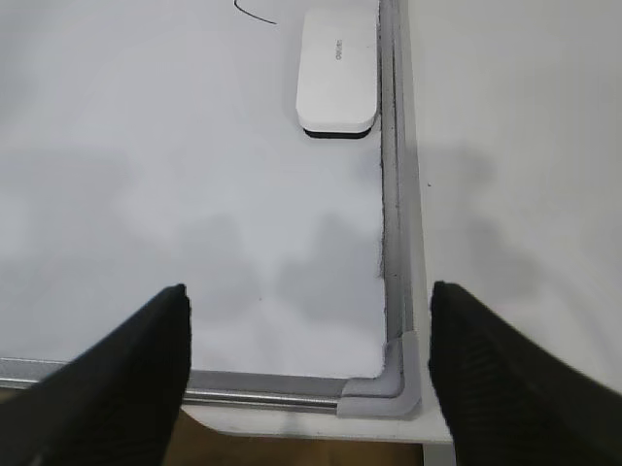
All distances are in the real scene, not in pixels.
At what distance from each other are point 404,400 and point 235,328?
10.8 centimetres

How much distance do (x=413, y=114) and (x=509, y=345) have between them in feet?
1.07

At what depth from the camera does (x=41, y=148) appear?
1.236 ft

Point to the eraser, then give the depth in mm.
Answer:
[337, 71], 397 mm

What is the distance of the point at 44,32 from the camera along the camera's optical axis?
0.45m

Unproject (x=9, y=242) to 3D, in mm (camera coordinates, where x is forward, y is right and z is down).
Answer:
(333, -210, 19)

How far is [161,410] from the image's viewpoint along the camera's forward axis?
0.318 ft

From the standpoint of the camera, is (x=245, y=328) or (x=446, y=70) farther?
(x=446, y=70)

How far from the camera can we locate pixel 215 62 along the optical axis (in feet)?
1.39

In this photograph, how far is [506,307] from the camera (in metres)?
0.31

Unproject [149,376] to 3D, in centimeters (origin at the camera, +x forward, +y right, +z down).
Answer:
(9.1, -3.1, 3.0)

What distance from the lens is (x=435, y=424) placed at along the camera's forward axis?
0.27 metres

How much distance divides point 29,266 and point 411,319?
0.834 feet

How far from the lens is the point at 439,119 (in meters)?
0.39

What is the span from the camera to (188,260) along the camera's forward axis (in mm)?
322

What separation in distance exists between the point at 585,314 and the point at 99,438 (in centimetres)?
31.0

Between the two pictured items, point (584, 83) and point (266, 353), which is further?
point (584, 83)

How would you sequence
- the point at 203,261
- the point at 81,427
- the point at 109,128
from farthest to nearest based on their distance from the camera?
the point at 109,128
the point at 203,261
the point at 81,427
